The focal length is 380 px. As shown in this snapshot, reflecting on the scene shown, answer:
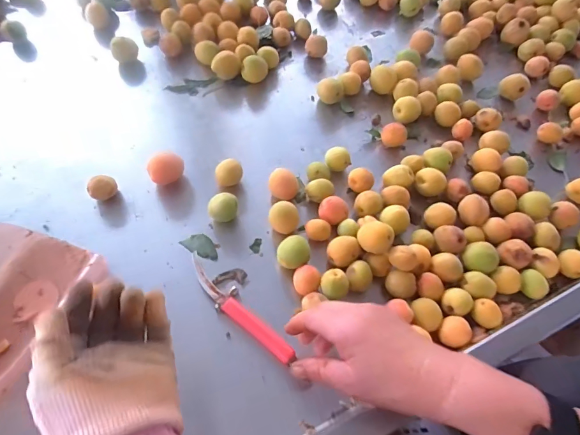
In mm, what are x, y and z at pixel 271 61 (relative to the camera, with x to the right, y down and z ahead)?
(-31, -265, 644)

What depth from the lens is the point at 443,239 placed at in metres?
0.482

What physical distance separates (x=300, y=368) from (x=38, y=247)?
35.0 centimetres

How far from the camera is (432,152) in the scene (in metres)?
0.546

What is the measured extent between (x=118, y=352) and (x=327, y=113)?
48.5 centimetres

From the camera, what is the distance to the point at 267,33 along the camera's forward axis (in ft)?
2.254

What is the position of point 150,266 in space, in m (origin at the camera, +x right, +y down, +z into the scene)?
(-0.169, 0.059, 0.459)

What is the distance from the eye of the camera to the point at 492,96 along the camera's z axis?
67.8 centimetres

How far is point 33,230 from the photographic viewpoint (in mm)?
462

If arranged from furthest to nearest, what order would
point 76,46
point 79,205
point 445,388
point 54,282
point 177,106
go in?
point 76,46
point 177,106
point 79,205
point 54,282
point 445,388

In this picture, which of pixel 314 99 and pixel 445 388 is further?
pixel 314 99

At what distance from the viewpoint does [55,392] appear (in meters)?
0.226

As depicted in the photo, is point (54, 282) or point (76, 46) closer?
point (54, 282)

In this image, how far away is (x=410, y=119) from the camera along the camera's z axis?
23.61 inches

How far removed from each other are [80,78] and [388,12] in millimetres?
612

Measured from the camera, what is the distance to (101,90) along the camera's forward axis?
633mm

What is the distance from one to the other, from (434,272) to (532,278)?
116 millimetres

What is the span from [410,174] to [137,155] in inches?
15.43

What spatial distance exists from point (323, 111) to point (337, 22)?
0.871 feet

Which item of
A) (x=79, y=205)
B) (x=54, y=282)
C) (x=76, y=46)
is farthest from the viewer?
(x=76, y=46)

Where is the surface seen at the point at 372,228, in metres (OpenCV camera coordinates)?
(0.096, 0.012, 0.446)

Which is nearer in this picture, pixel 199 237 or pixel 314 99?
pixel 199 237

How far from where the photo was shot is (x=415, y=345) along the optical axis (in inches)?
11.52
